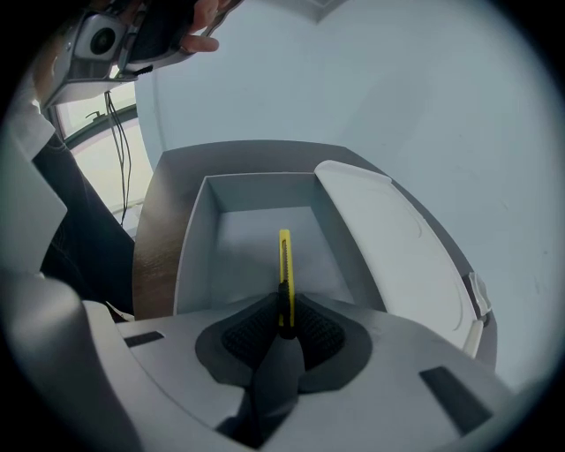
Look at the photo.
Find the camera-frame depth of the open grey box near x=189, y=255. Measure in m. 0.087 m
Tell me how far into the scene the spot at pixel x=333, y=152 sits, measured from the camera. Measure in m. 0.513 m
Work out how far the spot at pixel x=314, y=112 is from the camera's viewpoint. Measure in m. 0.464 m
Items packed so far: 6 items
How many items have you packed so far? 6 items
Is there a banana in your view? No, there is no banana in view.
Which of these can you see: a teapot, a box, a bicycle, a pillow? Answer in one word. Box
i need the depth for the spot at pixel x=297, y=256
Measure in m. 0.153 m
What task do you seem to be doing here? I seem to be putting a held object into an open box or taking it out.
